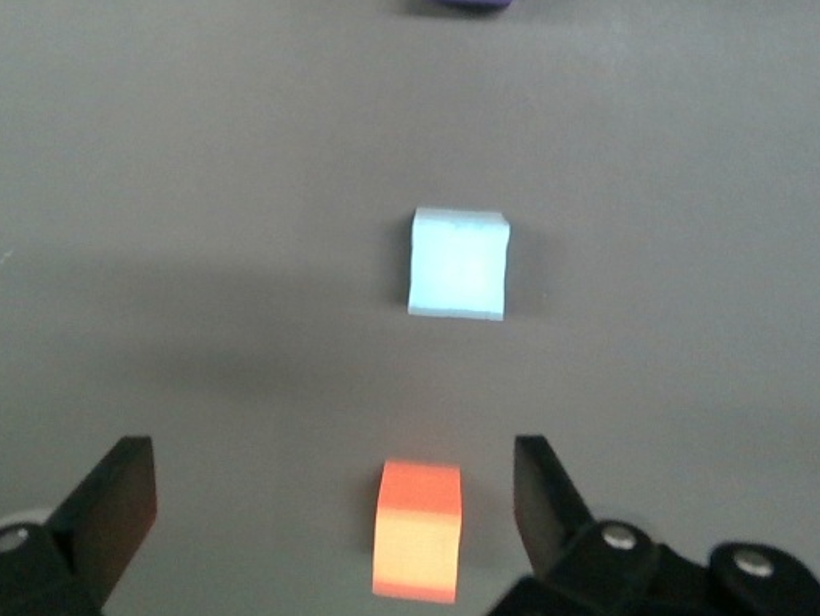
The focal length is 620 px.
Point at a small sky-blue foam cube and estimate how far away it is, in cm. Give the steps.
Position in the image: (459, 246)
Opposite edges: (410, 260), (505, 266)
Size in the image = √((505 - 410)² + (266 - 260)²) = 95 px
Real size ≈ 6.1 cm
Distance = focal length × real size / size in the image = 620 × 6.1 / 95 = 39.8 cm
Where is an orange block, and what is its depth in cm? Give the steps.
Position in the image: (419, 496)
Opposite edges: (376, 528), (459, 534)
Size in the image = √((459 - 376)² + (534 - 528)²) = 83 px
Real size ≈ 5.8 cm
Distance = focal length × real size / size in the image = 620 × 5.8 / 83 = 43.3 cm
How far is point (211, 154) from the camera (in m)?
0.464
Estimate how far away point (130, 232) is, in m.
0.484
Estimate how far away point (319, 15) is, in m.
0.435
